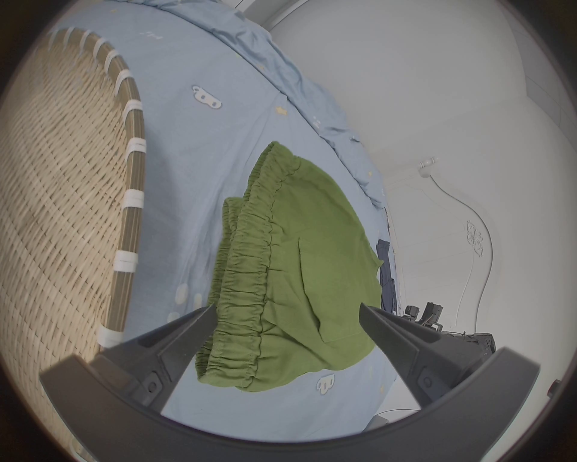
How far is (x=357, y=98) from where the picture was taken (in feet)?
3.51

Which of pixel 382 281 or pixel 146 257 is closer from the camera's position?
pixel 146 257

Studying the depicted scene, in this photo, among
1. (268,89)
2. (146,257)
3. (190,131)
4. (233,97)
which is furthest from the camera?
(268,89)

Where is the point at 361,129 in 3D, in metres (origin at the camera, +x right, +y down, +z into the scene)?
(0.739, -1.034, 1.327)

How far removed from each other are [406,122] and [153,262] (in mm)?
2002

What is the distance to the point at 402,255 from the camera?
0.89 metres

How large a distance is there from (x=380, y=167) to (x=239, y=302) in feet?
5.58

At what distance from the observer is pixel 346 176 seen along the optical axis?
53.8cm

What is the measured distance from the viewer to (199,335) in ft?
0.22

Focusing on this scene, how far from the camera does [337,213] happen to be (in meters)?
0.22

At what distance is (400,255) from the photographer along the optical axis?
897 mm

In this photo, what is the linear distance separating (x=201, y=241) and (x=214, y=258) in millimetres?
18

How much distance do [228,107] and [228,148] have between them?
0.289ft

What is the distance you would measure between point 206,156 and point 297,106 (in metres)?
0.39

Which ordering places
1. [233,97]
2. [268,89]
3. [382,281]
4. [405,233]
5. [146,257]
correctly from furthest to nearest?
[405,233] > [382,281] > [268,89] > [233,97] > [146,257]

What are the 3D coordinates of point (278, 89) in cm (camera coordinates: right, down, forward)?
(-2.8, -40.1, 34.7)

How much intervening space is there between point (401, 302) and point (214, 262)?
1.08 metres

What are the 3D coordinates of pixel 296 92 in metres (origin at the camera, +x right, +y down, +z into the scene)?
(0.023, -0.414, 0.369)

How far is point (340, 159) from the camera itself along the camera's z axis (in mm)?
541

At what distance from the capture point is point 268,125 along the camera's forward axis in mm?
251

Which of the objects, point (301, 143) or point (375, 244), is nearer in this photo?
point (301, 143)

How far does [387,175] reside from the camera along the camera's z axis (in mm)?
1195

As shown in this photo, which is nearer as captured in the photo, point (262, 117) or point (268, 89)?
point (262, 117)
